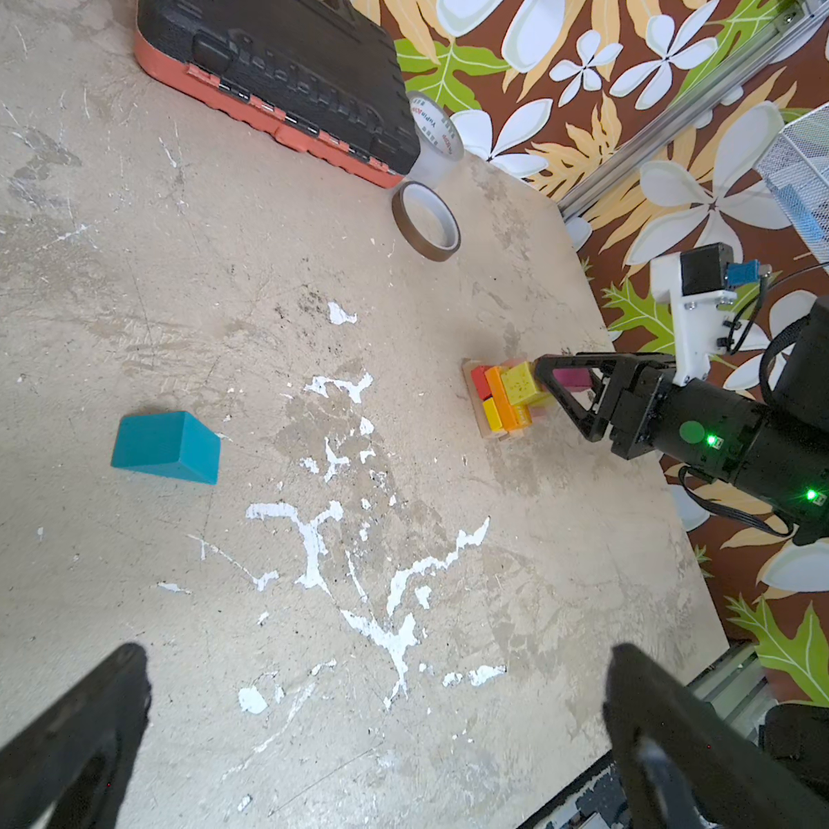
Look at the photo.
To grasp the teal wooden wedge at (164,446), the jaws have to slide left.
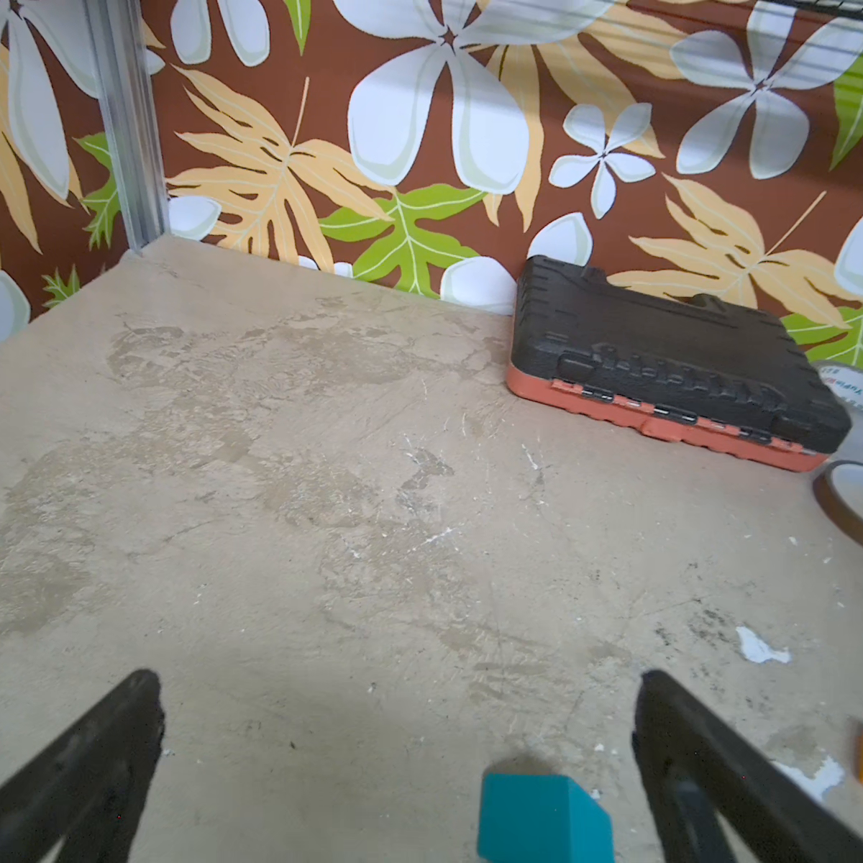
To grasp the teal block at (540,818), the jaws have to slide right.
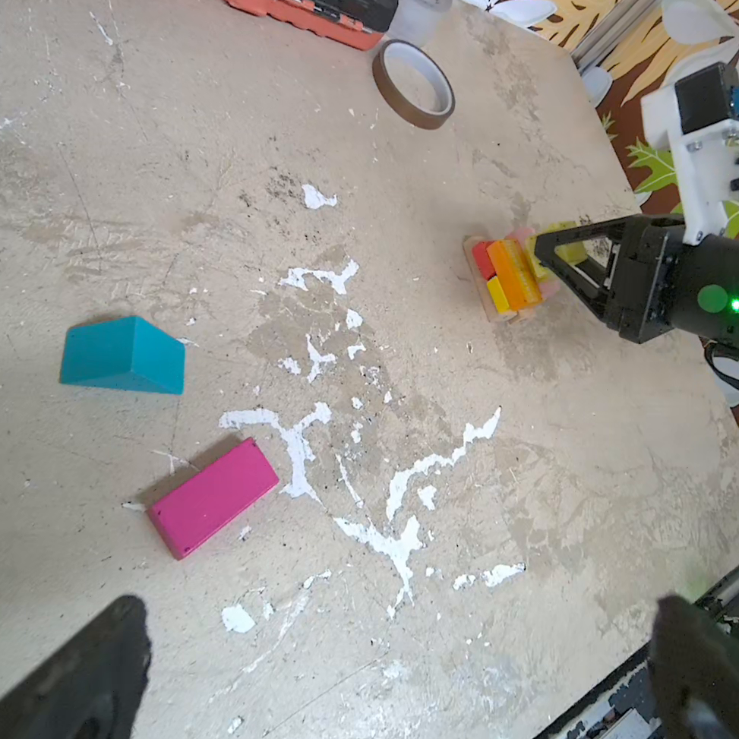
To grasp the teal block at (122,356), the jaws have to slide left.
